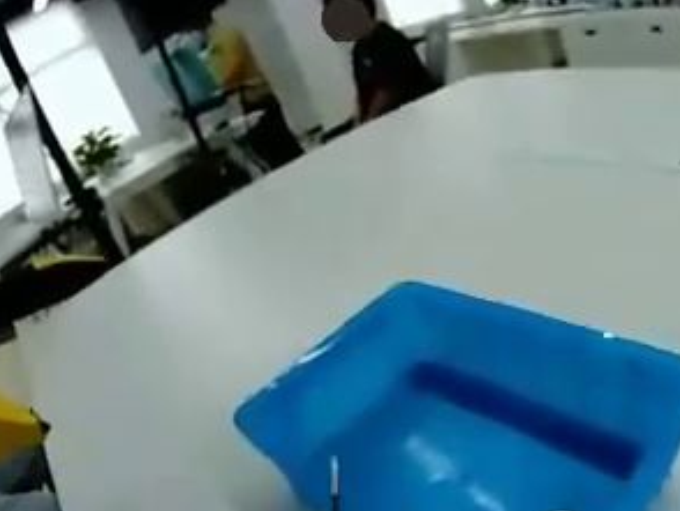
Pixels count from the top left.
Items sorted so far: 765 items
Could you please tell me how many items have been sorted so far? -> 765 items
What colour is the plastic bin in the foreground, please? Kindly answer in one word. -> Blue
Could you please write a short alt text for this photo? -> A tilted view of an empty-looking plastic bin on a large white table, with people and a plant in the background of a bright room.
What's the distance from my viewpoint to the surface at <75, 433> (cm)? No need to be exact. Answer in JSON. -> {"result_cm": 34}
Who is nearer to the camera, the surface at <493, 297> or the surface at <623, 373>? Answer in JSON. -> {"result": "surface at <623, 373>"}
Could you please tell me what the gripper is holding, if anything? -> The gripper doesn't appear to be holding anything.
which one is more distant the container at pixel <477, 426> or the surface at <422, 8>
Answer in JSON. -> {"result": "surface at <422, 8>"}
